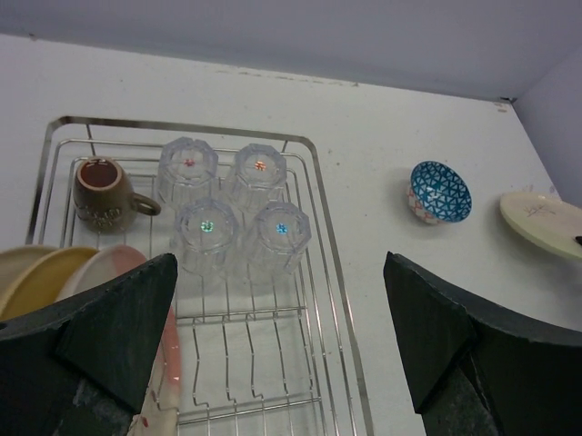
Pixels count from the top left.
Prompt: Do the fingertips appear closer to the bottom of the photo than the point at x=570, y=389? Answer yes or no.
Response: no

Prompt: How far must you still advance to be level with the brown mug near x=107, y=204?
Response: approx. 18 centimetres

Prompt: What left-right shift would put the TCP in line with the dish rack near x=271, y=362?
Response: left by 2 centimetres

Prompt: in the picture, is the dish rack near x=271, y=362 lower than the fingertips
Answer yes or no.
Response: yes

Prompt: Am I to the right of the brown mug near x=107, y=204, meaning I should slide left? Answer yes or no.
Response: yes

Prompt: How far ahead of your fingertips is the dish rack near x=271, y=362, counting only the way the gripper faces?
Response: approx. 8 centimetres

